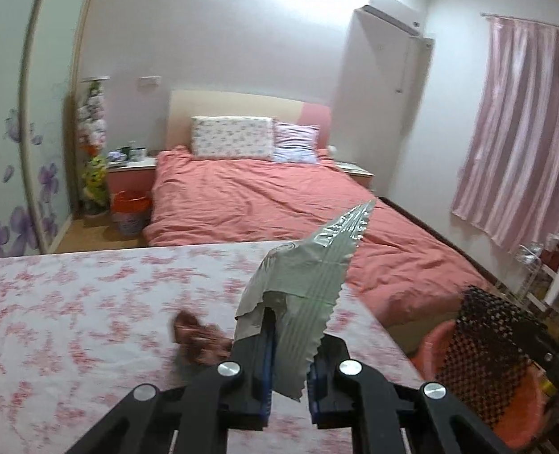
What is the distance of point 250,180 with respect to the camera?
167.6 cm

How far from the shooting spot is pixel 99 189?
179.5 cm

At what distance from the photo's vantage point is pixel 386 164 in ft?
9.757

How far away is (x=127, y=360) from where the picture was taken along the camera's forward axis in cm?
24.9

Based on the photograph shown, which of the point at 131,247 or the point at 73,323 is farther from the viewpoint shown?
the point at 131,247

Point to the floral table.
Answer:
(46, 316)

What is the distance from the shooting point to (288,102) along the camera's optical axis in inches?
87.37

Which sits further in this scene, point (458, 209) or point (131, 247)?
point (458, 209)

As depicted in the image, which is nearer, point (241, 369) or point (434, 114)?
point (241, 369)

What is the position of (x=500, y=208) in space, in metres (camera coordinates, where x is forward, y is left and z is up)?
(1.785, -1.870, 0.212)

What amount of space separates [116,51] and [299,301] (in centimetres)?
238.6

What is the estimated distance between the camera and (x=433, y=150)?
8.237ft

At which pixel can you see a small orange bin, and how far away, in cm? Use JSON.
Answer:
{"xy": [129, 212], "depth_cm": 170.1}

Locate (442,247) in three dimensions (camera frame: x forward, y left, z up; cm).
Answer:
(123.5, -83.5, -8.9)

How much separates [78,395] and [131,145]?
218.3cm

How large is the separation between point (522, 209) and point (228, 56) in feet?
8.802

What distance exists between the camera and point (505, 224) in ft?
5.624

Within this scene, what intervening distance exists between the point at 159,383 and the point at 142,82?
7.270ft

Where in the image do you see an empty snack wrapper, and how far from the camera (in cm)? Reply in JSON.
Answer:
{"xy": [314, 272], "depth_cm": 9.6}

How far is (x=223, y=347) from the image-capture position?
0.814 feet
